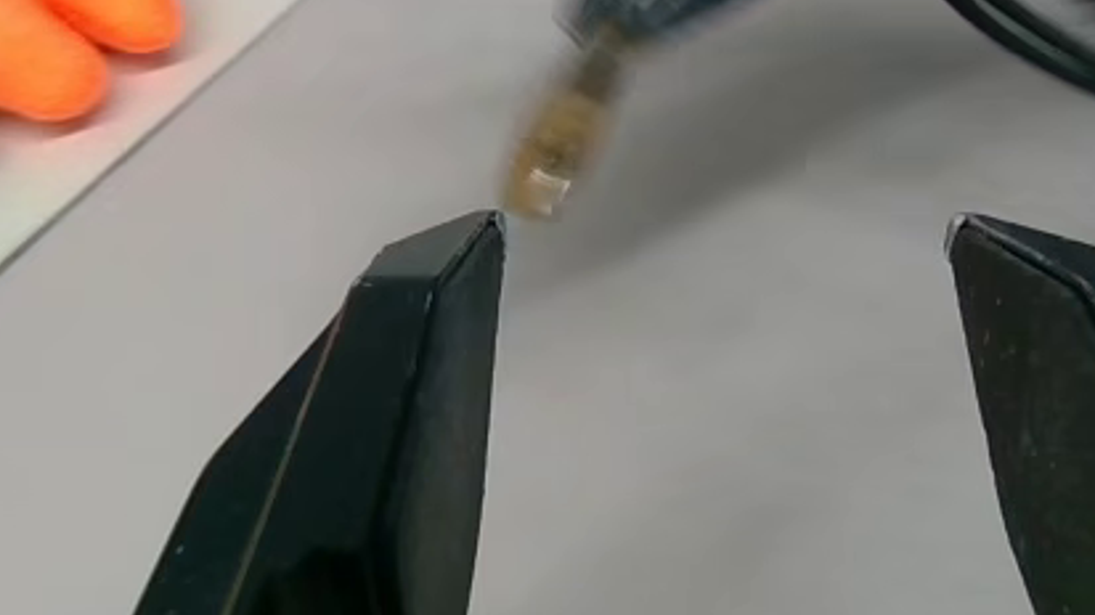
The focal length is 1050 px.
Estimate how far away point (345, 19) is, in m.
0.324
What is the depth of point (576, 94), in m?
0.155
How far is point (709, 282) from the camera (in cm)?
27.3
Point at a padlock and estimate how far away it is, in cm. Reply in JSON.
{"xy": [558, 144], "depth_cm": 14.9}
